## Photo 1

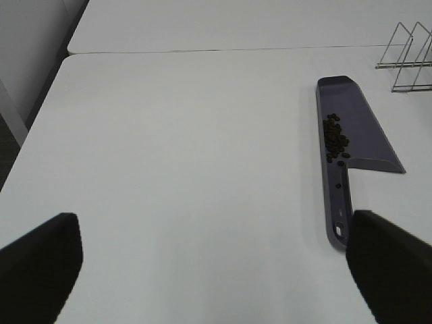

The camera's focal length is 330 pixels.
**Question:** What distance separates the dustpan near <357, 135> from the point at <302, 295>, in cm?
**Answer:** 25.4

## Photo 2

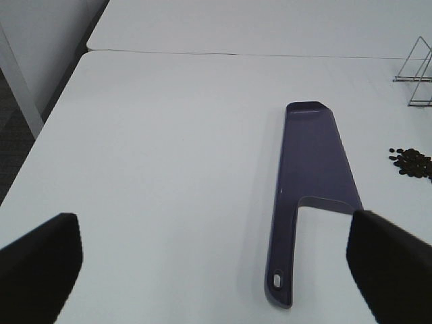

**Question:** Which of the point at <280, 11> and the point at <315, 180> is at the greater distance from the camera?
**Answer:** point at <280, 11>

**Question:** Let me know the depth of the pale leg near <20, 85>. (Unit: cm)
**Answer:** 51.0

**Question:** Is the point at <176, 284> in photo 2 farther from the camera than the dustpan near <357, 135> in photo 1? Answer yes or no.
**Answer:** no

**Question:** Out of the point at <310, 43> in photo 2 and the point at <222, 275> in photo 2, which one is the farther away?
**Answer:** point at <310, 43> in photo 2

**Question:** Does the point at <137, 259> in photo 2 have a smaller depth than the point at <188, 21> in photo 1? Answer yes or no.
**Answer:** yes

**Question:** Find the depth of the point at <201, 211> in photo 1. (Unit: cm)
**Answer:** 40.8

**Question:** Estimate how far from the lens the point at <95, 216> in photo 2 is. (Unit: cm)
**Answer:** 40.4

